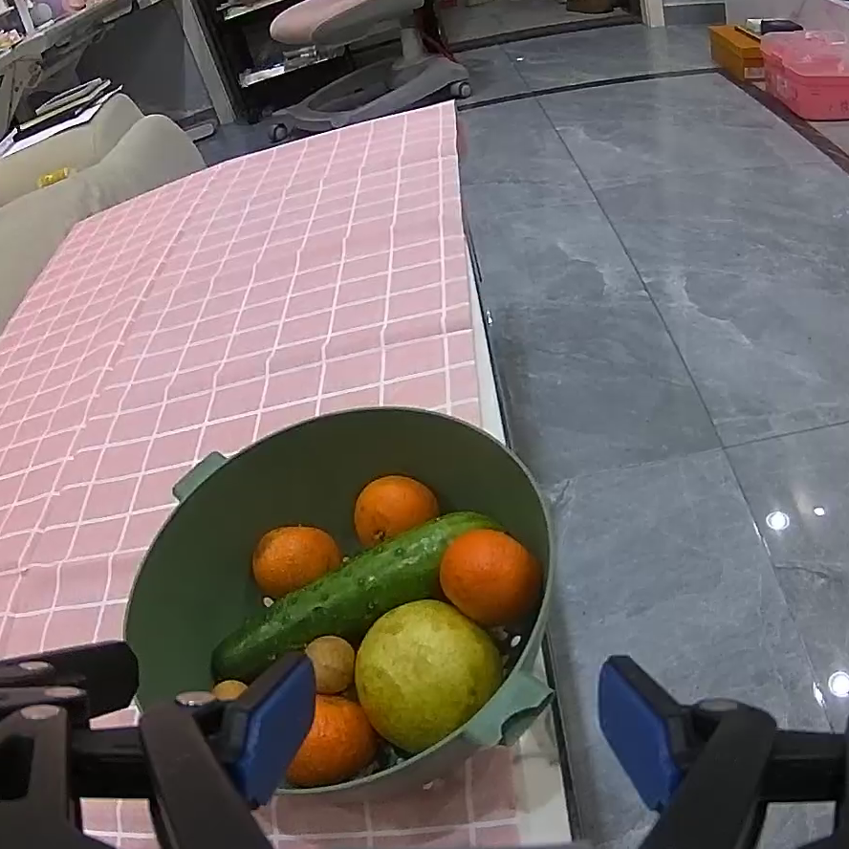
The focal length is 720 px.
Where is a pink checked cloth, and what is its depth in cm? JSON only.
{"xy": [265, 293], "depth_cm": 63.0}
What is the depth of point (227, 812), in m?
0.07
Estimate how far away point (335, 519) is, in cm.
38.7
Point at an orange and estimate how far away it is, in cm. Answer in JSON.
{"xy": [488, 573], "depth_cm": 29.6}
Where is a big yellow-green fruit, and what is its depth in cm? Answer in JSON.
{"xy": [429, 667], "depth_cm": 28.1}
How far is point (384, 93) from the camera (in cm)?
208.5
